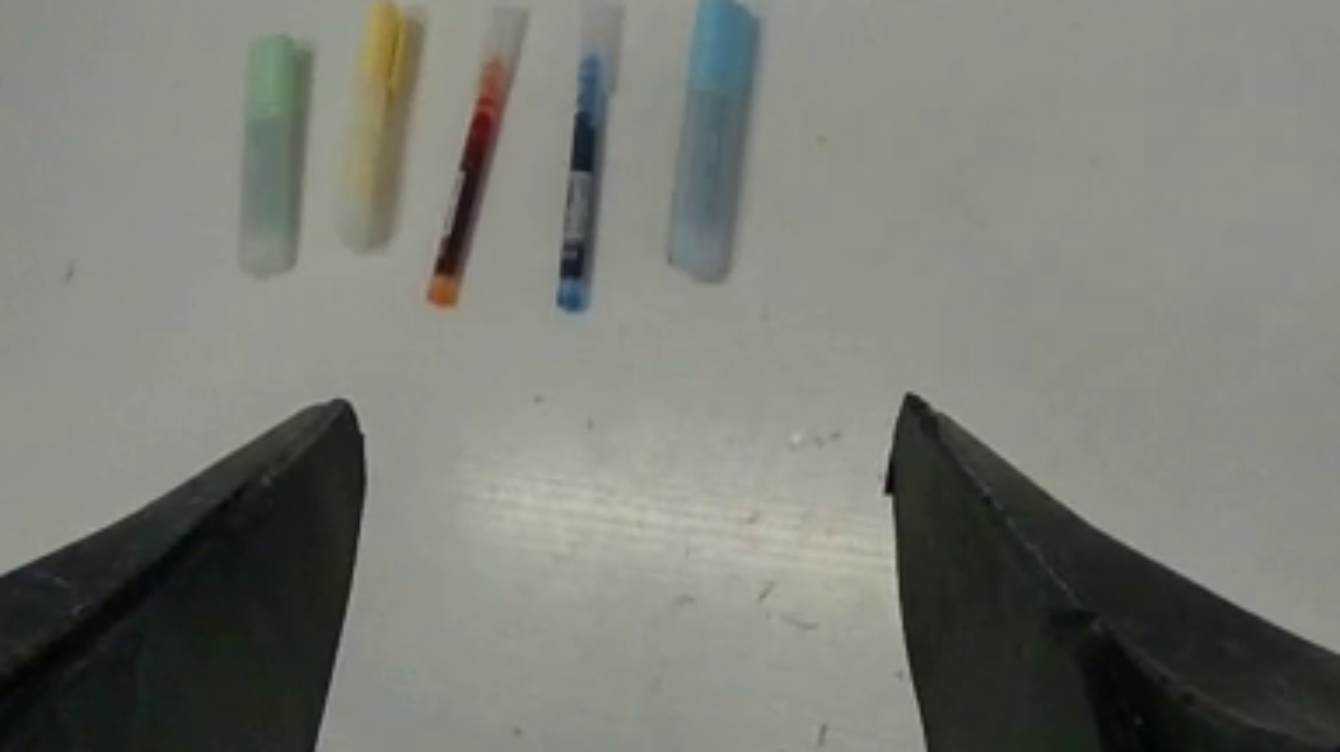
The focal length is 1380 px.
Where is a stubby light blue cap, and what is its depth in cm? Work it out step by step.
Pixel: (722, 64)
Endpoints: (716, 94), (732, 0)
Size in the image = sqrt((732 - 716)**2 + (94 - 0)**2) = 95 px
Actual size ~ 4.0 cm
Depth = focal length * actual size / size in the image = 1380 * 4.0 / 95 = 58.1 cm
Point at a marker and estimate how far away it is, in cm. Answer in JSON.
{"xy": [505, 40], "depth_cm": 62.2}
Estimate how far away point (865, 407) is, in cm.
49.8
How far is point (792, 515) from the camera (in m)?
0.49
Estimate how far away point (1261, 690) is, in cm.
7.4
